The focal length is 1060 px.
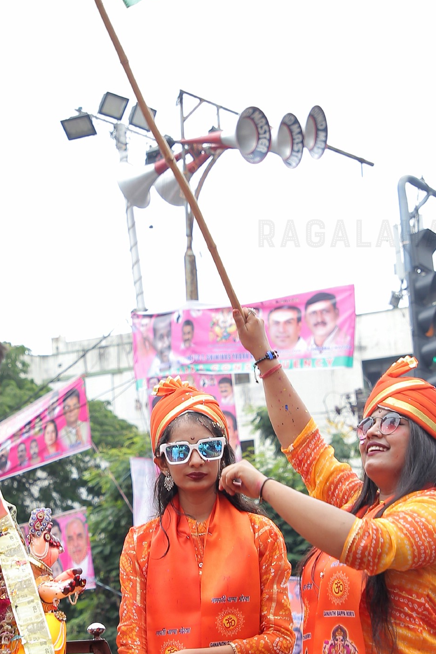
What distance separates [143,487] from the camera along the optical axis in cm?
1319

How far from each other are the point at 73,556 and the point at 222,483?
12046mm

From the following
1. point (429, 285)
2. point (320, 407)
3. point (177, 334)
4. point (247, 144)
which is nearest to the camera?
point (429, 285)

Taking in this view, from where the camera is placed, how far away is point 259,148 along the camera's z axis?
11.6 metres

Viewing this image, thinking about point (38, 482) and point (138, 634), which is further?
point (38, 482)

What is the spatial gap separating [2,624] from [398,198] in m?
6.67

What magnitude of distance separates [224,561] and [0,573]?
0.84 meters

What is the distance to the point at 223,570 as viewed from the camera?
3714mm

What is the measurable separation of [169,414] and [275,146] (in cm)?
826

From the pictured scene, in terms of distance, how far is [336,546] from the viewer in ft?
10.1

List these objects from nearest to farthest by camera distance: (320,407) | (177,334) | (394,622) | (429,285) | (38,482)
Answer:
(394,622), (429,285), (177,334), (38,482), (320,407)

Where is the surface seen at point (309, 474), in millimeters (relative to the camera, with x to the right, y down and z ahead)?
(316, 510, 3663)

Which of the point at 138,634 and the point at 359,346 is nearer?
the point at 138,634

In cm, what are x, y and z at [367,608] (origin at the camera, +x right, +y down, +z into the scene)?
(47, 89, 331)

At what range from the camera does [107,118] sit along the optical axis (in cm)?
1421

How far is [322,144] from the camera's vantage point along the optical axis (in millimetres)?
12053

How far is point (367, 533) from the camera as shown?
3053 millimetres

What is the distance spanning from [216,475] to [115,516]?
13640 millimetres

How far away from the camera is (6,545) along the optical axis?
330 centimetres

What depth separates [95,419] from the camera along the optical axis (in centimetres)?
2162

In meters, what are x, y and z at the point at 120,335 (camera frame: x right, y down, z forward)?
(-2.65, 0.23, 28.88)

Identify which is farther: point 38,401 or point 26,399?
point 26,399

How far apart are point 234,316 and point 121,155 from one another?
1166cm
